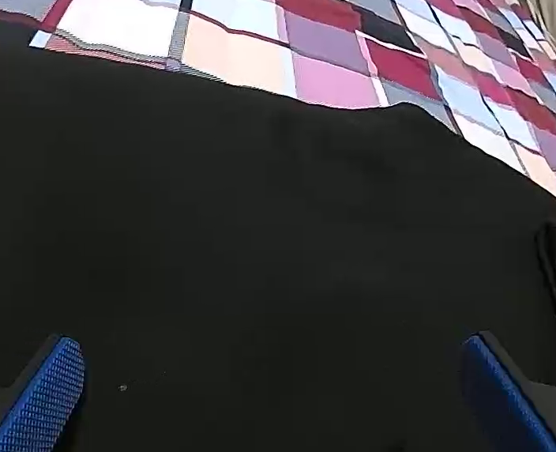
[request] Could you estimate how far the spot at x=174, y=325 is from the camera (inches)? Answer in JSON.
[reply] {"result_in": 5.6}
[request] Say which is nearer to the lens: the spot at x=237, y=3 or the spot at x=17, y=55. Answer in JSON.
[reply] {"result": "spot at x=17, y=55"}
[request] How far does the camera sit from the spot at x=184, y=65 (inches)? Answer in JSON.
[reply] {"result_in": 9.4}
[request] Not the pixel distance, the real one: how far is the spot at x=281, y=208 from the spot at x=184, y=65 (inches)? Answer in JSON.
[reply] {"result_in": 4.0}
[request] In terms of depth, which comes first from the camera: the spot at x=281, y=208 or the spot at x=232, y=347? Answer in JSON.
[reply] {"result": "spot at x=232, y=347"}
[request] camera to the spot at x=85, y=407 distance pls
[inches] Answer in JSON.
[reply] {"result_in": 4.5}
